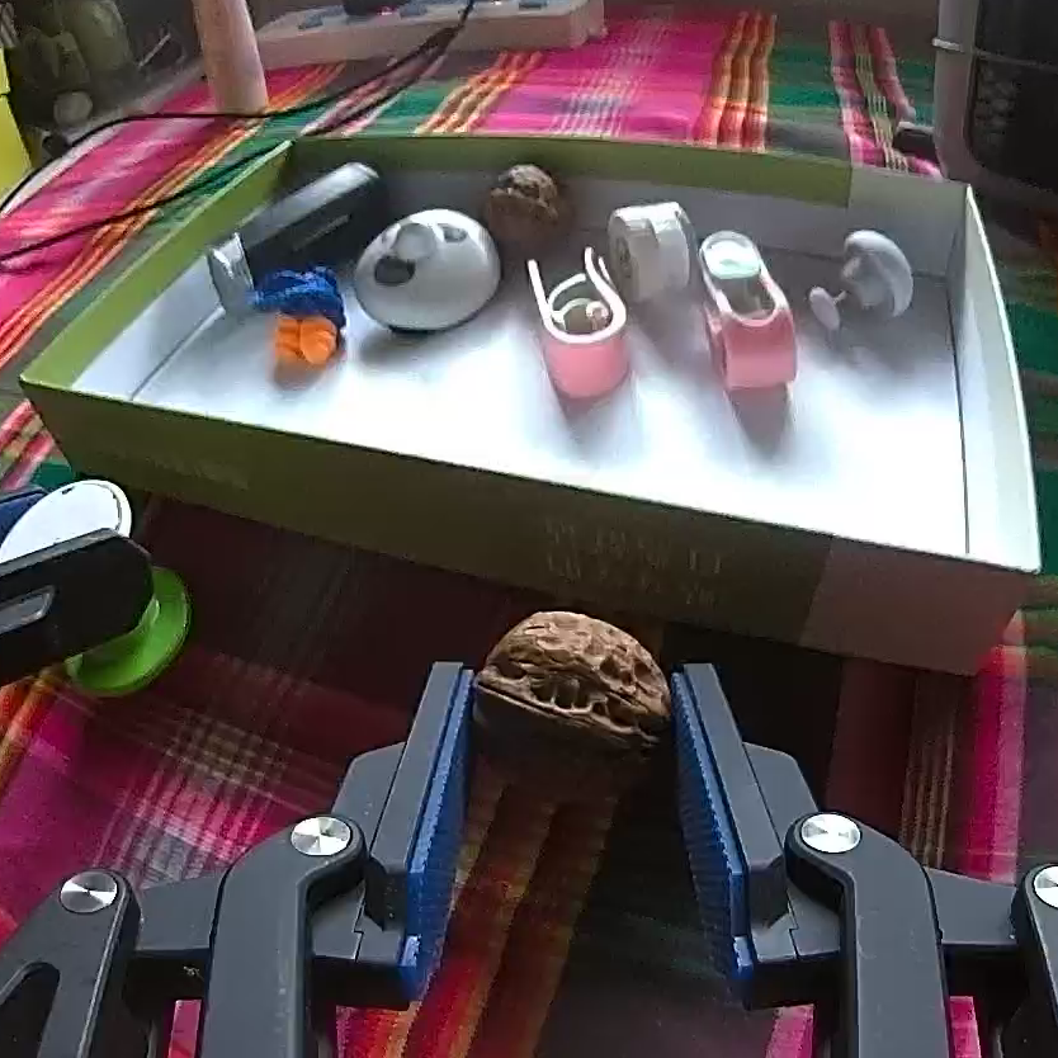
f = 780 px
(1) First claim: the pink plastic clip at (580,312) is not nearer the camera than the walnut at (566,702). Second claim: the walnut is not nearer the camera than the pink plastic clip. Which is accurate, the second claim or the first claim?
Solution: The first claim.
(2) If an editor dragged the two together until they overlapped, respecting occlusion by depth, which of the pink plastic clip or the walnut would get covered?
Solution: The pink plastic clip.
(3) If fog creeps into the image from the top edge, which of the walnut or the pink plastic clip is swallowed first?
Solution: The pink plastic clip.
